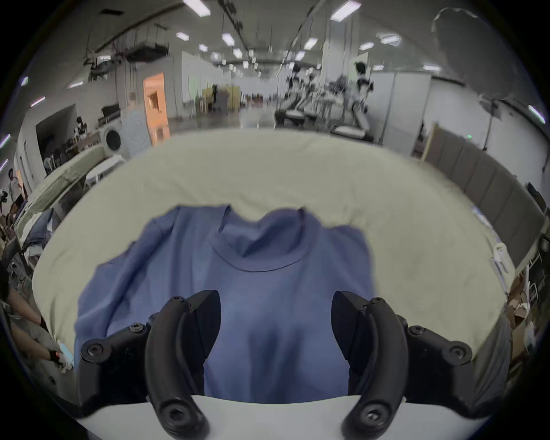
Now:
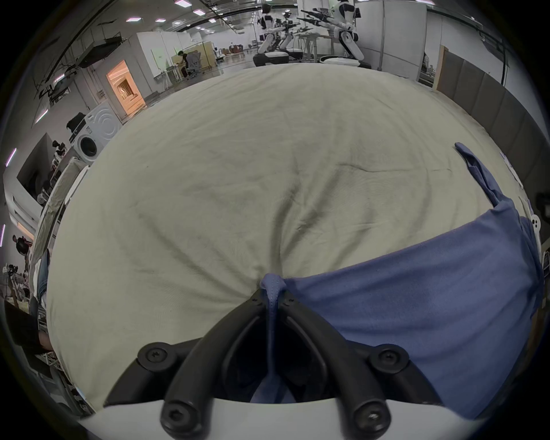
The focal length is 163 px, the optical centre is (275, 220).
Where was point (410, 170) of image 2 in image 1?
[384, 209]
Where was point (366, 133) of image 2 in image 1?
[365, 191]
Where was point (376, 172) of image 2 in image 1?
[368, 207]
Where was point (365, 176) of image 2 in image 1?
[364, 208]
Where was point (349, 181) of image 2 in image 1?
[357, 208]
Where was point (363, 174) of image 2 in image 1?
[363, 207]
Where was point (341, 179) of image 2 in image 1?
[354, 207]
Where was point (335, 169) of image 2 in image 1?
[352, 204]
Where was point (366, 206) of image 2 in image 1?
[365, 217]
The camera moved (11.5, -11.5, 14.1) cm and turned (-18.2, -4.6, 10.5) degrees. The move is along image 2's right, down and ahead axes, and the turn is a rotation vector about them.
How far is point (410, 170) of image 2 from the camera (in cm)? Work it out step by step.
Same point in image 1: (384, 209)
Lens distortion: too large to triangulate
Estimated depth ≈ 12.5 cm
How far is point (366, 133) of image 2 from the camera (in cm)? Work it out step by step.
Same point in image 1: (365, 191)
Lens distortion: too large to triangulate
Estimated depth ≈ 15.9 cm
